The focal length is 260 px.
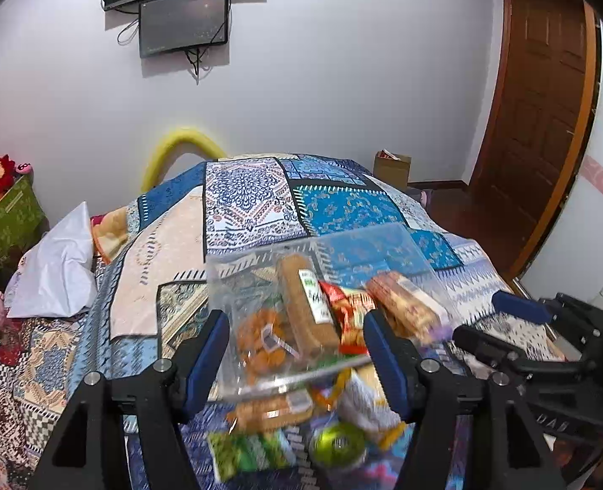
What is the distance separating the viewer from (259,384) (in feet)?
0.628

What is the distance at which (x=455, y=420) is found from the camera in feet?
0.157

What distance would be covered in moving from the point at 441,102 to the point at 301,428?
187.9cm

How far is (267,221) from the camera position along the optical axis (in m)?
0.438

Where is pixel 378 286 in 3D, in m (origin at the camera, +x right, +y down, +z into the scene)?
(0.086, 0.046, 0.281)

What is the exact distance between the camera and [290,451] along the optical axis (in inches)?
7.42

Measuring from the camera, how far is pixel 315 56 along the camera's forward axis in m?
1.024

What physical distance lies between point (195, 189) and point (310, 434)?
45.7 cm

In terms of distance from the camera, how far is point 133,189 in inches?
45.57

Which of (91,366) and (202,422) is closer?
(202,422)

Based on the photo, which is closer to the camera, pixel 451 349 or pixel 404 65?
pixel 451 349

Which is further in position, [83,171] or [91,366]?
[83,171]

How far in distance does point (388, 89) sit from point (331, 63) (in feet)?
1.267

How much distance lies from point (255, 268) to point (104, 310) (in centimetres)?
26.0

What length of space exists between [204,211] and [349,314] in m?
0.320

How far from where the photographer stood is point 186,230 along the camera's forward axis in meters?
0.410

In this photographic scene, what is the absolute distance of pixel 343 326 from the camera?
9.56 inches

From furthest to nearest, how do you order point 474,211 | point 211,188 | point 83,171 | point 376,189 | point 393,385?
point 474,211 > point 83,171 > point 376,189 > point 211,188 > point 393,385

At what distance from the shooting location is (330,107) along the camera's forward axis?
4.058 ft

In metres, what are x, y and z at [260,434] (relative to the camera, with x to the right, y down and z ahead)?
(-0.038, 0.180, 0.196)

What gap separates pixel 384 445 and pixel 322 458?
64 mm

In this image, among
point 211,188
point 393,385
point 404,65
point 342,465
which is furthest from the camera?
point 404,65

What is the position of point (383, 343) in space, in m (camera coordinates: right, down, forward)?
(0.031, 0.037, 0.088)
